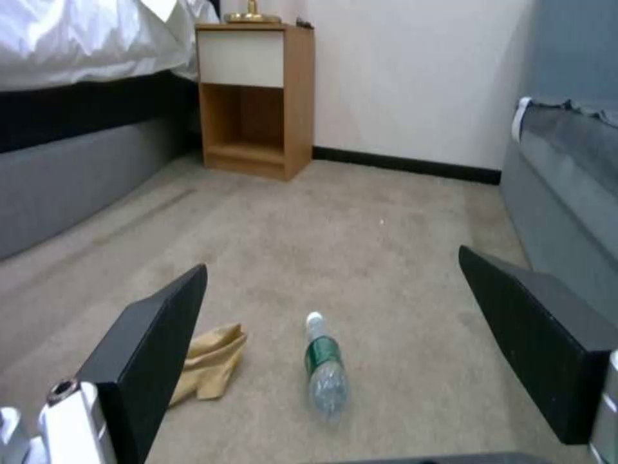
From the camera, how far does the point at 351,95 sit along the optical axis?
55.41 inches

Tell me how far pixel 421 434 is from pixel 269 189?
0.88m

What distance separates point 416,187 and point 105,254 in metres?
1.05

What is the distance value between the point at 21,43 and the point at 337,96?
3.499 ft

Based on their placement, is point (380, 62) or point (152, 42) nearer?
point (152, 42)

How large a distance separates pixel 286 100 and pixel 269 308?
70.9 centimetres

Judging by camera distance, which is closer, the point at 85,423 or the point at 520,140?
the point at 85,423

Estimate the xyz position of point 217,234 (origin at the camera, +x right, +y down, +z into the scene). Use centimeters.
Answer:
(-26.1, 1.3, 89.7)

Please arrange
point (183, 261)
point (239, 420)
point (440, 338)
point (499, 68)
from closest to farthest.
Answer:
point (239, 420), point (440, 338), point (183, 261), point (499, 68)

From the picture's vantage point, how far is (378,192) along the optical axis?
47.25 inches

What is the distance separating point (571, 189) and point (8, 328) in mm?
1041

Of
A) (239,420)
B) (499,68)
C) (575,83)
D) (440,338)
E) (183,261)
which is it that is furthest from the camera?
(499,68)

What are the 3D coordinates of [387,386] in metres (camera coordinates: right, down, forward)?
(0.125, 0.189, 0.506)

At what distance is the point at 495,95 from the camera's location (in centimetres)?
122.0

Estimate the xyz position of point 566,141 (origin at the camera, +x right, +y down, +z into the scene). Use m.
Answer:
(0.495, -0.126, 0.604)

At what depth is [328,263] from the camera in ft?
2.61

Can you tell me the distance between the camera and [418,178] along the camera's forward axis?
4.374 ft

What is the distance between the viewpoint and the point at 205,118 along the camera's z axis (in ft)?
4.33

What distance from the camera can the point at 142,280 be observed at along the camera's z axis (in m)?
0.72

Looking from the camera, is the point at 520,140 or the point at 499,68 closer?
the point at 520,140

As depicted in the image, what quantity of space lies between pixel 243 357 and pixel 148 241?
0.47 m

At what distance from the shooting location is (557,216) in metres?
0.62

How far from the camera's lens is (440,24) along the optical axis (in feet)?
4.01
